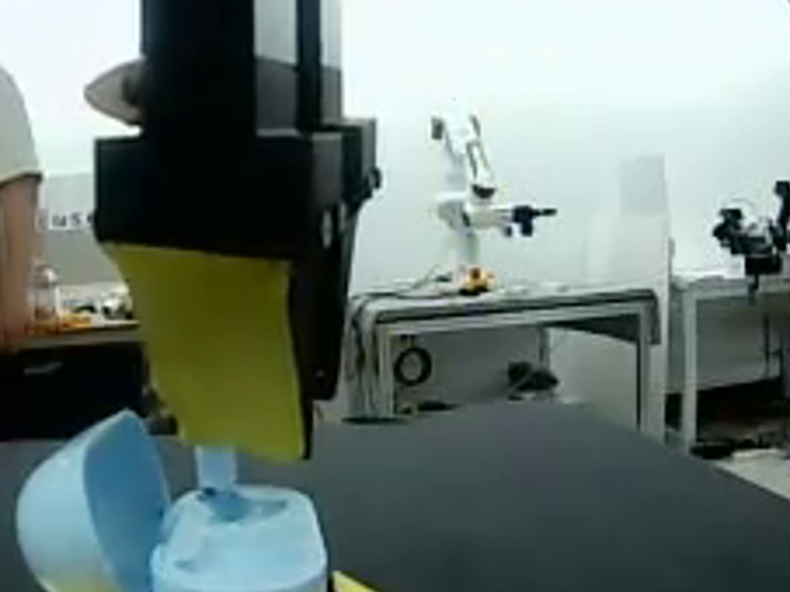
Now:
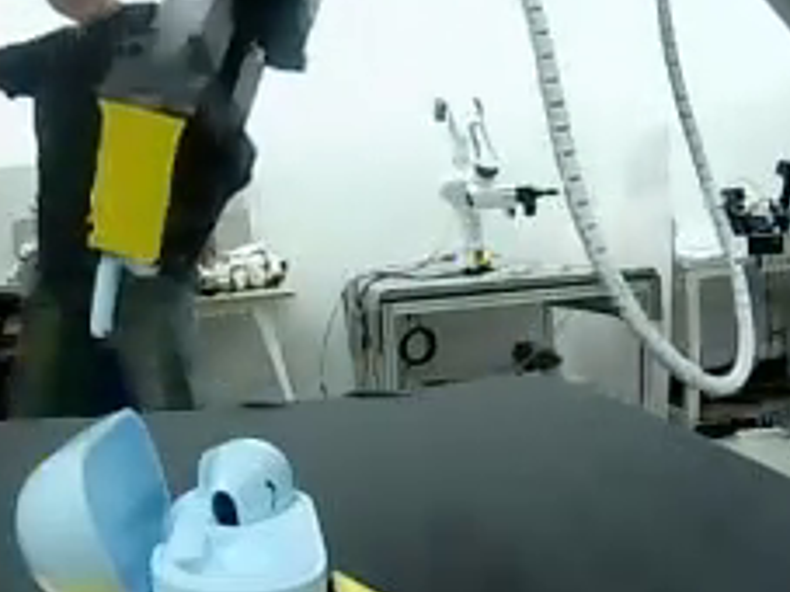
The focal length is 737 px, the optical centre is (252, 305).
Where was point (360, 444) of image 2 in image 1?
[358, 461]
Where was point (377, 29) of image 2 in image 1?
[373, 41]
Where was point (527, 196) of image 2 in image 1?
[524, 216]
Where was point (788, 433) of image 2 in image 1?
[785, 454]
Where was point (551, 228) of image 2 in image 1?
[548, 248]
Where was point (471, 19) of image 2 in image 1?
[469, 37]
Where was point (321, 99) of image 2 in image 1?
hidden
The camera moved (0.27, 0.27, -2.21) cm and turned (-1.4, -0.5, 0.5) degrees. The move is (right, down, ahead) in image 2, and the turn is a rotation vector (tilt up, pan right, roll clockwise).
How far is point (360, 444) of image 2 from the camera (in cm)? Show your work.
Match in image 1: (358, 461)
Lens distortion: small
Without the rotation = (358, 461) rotated by (1.4, 0.5, -0.5) degrees = (365, 442)
Disparity in x = 365 - 360 = 5 px, too small to triangulate
Depth by eye ≈ 56.1 cm
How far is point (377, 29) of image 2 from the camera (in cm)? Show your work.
Match in image 1: (373, 41)
Lens distortion: too large to triangulate
Depth by eye ≈ 300.3 cm
